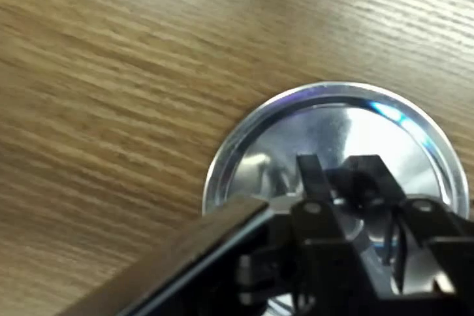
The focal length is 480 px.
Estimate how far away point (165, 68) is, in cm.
17.4
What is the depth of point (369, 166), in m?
0.155
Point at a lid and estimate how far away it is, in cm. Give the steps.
Position in the image: (265, 151)
Opposite edges: (220, 147), (454, 150)
Span in the image = √((454 − 220)² + (150 − 147)²) = 234 px
Actual span ≈ 8.6 cm
Depth = focal length × actual span ÷ span in the image = 480 × 8.6 ÷ 234 = 17.6 cm
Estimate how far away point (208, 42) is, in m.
0.173
